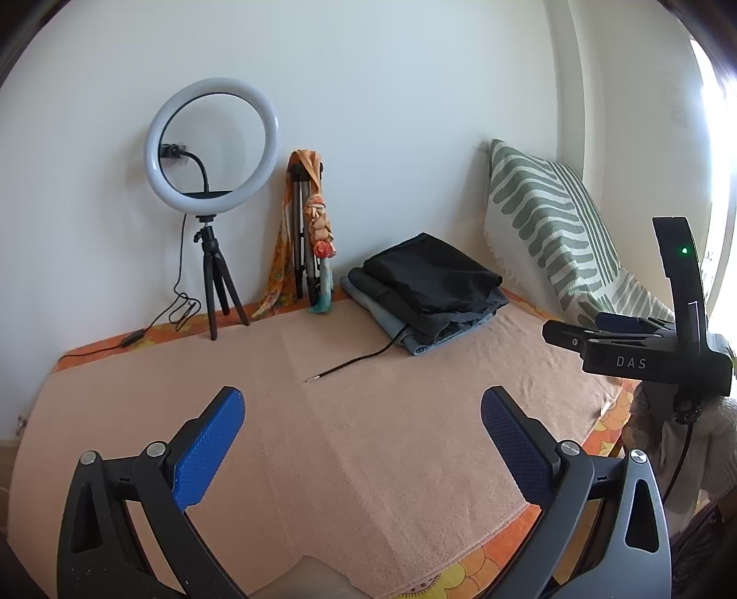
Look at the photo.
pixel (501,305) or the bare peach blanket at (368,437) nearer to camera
The bare peach blanket at (368,437)

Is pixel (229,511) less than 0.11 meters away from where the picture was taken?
No

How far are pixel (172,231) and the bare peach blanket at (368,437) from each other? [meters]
0.511 meters

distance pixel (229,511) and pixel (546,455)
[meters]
0.298 meters

